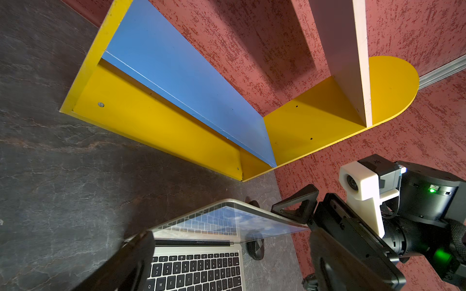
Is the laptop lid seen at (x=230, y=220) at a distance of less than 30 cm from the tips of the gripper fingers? yes
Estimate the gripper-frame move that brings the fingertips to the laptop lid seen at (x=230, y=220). left: 0.1 cm, down: 9.4 cm, forward: 8.8 cm
